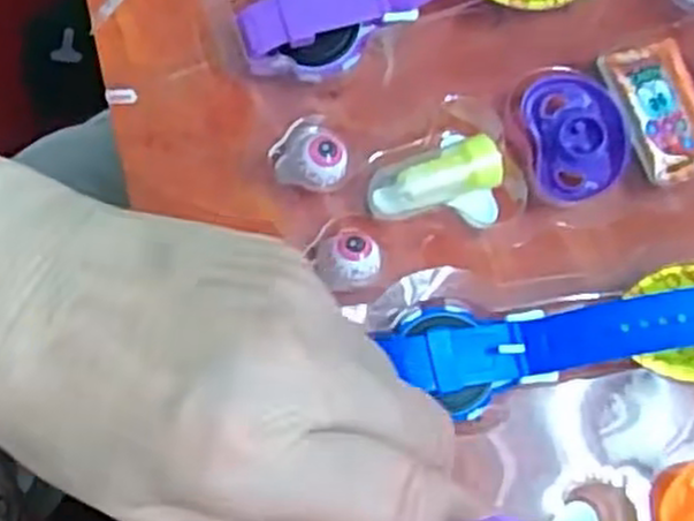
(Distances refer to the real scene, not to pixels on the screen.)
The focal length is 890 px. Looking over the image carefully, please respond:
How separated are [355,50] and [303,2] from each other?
0.080 ft

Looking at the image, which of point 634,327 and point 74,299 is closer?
point 74,299

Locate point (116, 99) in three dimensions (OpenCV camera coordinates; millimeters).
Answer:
(-84, -58, 323)

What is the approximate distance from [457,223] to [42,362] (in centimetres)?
17.0

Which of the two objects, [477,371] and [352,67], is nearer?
[477,371]

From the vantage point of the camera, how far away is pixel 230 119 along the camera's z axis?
0.326 metres

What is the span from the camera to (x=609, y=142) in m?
0.319

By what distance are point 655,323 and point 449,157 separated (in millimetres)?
87

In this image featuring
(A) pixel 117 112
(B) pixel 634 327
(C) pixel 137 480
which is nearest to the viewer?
(C) pixel 137 480

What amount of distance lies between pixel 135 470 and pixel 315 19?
179mm

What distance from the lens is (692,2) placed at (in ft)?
1.116

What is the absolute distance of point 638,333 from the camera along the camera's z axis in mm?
282

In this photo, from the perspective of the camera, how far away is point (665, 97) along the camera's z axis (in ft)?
1.084

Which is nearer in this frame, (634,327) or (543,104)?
(634,327)

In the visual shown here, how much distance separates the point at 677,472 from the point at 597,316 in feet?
0.195

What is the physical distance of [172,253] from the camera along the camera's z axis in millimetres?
208

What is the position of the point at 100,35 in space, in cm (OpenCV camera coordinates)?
(-9.1, -8.4, 33.0)

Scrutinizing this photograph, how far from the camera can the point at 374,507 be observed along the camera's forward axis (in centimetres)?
18.9

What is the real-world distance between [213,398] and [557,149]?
0.188 metres

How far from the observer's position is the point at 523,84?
0.327 metres

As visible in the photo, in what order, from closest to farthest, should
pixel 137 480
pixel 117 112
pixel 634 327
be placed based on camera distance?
1. pixel 137 480
2. pixel 634 327
3. pixel 117 112

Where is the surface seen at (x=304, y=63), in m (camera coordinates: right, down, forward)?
(-0.015, -0.069, 0.318)

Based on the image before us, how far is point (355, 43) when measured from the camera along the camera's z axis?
1.042 feet
